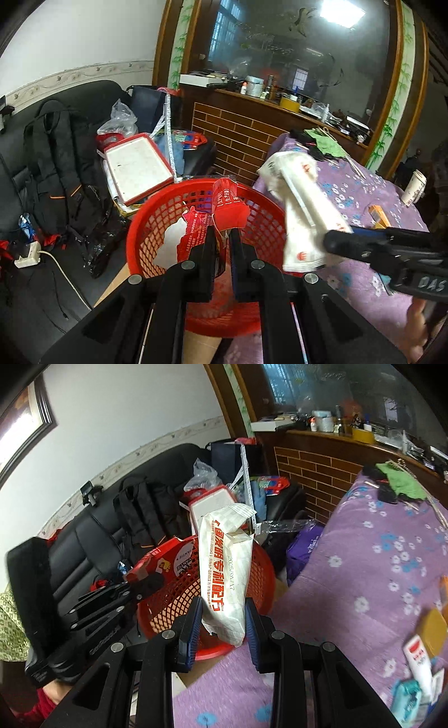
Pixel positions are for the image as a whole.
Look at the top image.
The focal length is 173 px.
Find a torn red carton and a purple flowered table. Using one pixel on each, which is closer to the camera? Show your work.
Torn red carton: pixel (227, 207), depth ~ 11.2 cm
Purple flowered table: pixel (364, 190), depth ~ 44.8 cm
Comparison: 11.2 < 44.8
Closer to the camera: torn red carton
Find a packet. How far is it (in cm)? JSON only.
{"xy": [302, 212], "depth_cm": 13.8}
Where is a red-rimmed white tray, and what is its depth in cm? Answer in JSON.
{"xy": [136, 168], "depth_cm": 60.0}
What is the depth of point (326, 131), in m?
0.599
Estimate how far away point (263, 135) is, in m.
0.886
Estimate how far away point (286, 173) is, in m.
0.147
